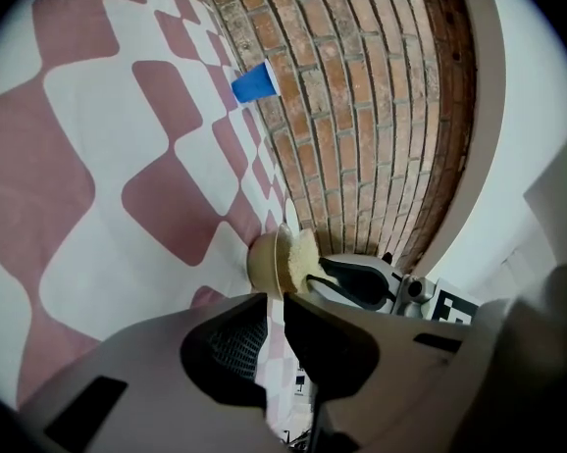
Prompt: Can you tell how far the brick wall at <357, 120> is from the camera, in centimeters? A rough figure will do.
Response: About 33 cm from the camera.

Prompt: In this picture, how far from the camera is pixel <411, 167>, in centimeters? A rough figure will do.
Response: About 41 cm from the camera.

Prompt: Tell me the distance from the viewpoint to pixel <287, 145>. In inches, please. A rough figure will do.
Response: Approximately 16 in.

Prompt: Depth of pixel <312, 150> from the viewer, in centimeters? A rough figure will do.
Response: 41 cm from the camera.

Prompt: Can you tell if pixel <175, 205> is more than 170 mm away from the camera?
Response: No

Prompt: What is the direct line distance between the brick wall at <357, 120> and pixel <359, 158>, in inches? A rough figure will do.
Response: About 5 in, straight-line.

